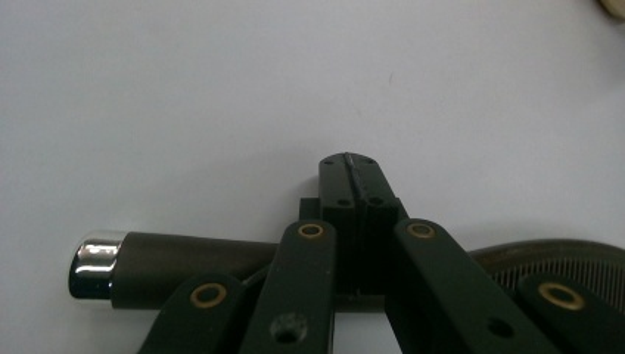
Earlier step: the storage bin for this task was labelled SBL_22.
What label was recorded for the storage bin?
The storage bin was labelled SBL_22.
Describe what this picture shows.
A dark gripper reaches over a pale surface, with a dark cylinder with a shiny silver end on the left and a dark curved object with fine ridges on the right.
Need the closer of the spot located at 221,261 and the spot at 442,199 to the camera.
spot located at 221,261
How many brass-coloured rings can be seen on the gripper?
There are four brass-coloured rings on the gripper.
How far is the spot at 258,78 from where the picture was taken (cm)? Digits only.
11.5
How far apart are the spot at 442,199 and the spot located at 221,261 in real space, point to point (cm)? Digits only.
8.8
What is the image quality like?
Dim and slightly grainy
